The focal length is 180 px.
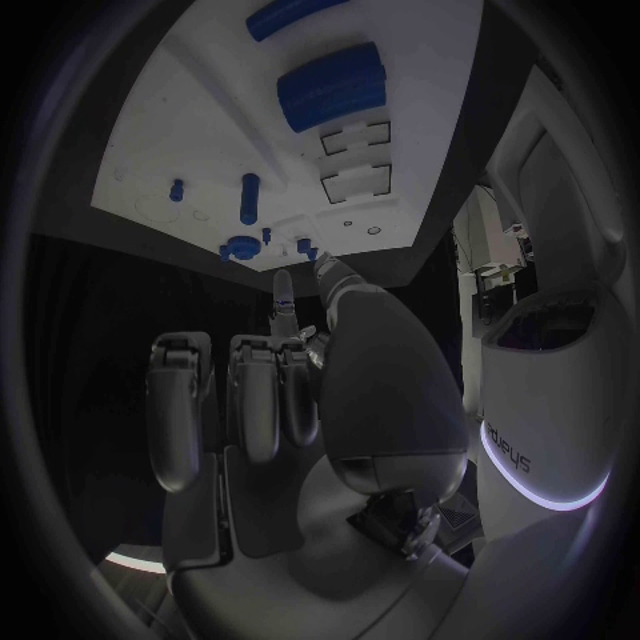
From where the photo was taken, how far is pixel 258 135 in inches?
4.54

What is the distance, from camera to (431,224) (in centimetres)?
26.2

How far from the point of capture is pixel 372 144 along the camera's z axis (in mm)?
118

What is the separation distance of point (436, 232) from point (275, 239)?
1.008ft

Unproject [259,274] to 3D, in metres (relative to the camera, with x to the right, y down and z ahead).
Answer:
(-0.162, -0.105, 0.505)

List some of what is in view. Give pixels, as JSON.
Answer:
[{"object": "cylinder", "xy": [331, 87]}]

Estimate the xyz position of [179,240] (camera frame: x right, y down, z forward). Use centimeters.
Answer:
(-24.0, -11.1, 25.4)

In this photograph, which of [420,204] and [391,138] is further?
[420,204]

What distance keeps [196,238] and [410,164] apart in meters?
0.32

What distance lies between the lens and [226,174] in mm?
136

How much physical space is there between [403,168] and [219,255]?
355 mm

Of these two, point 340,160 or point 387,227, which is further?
point 387,227

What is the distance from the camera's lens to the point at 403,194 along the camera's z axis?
191 millimetres

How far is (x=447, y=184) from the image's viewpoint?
0.536 ft

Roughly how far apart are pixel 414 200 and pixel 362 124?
13.9 centimetres

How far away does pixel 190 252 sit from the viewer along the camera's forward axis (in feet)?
1.01

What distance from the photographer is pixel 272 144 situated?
12.8 centimetres

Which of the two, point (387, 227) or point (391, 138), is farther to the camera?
point (387, 227)
